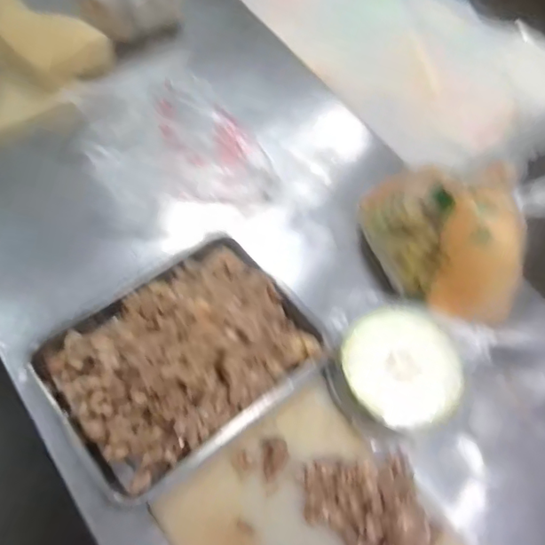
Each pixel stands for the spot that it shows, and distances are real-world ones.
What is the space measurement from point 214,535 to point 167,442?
0.14 meters

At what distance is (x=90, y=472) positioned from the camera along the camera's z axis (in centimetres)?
73.2

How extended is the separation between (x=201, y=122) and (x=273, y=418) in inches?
21.09

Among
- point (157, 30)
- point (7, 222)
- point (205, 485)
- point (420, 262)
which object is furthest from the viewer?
point (157, 30)

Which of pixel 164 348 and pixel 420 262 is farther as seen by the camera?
pixel 420 262

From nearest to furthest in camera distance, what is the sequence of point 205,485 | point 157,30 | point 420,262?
point 205,485, point 420,262, point 157,30

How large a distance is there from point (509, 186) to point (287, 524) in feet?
1.88

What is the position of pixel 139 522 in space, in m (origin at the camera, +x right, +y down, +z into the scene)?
(-0.180, 0.339, 0.706)

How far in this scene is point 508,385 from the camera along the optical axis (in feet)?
2.75

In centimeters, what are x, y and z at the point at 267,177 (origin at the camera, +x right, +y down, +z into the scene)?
(-0.9, -17.2, 97.5)

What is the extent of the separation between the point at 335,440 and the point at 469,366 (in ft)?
0.72

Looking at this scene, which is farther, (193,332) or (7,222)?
(7,222)

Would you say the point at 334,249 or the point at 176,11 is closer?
the point at 334,249

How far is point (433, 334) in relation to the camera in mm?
768

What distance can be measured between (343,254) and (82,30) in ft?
2.17

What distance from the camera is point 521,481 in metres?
0.76

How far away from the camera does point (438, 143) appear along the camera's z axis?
1.14 metres

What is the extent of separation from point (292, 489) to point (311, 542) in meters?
0.07

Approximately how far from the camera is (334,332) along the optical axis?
810 mm

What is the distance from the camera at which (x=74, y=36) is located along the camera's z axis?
1.03m

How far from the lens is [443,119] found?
1.18m

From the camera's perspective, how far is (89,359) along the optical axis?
2.540 feet

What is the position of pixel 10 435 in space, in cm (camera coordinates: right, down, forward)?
(-72.2, 44.8, 142.8)
